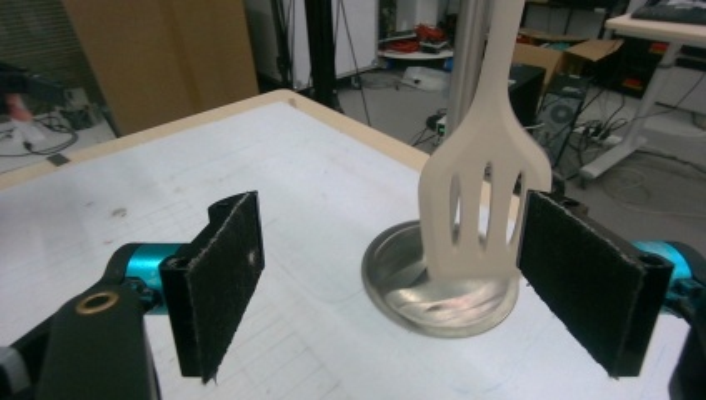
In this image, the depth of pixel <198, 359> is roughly 6.9 cm.
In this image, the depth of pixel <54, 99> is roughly 37.5 cm.
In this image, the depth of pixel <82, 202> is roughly 46.5 cm.
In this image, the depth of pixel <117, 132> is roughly 186.6 cm.
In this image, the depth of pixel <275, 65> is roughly 222.3 cm.
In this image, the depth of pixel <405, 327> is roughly 30.3 cm.
